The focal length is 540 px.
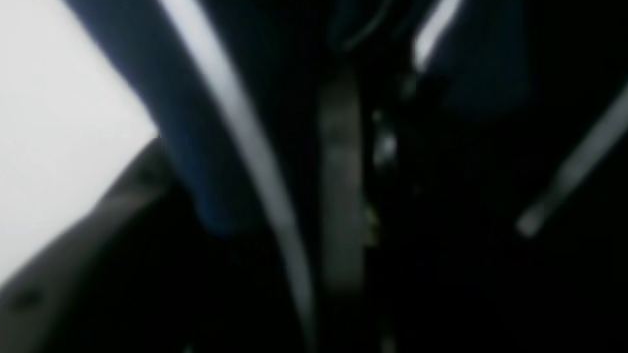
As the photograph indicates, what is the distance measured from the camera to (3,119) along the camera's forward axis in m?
0.160

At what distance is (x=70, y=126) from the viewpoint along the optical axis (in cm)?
15.2

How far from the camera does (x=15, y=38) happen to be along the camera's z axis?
143 millimetres

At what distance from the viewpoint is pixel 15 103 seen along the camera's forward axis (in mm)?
155
